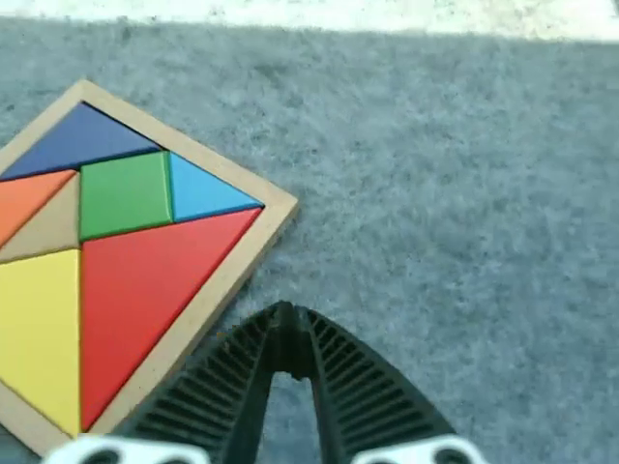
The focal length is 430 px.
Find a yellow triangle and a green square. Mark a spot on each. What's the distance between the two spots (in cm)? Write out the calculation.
Yellow triangle: pixel (40, 287), depth: about 15.5 cm
Green square: pixel (126, 190), depth: about 17.0 cm
Gap across the image: about 4.3 cm
Depth gap = 17.0 - 15.5 = 1.5 cm
Total distance = sqrt(gap across the image^2 + depth gap^2) = sqrt(4.3^2 + 1.5^2) = 4.6 cm
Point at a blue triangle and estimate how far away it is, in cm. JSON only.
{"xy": [87, 137], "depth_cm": 18.5}
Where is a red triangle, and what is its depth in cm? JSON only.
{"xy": [142, 275], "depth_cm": 15.5}
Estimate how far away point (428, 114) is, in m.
0.197
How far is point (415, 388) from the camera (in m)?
0.091
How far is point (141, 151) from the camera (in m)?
0.180
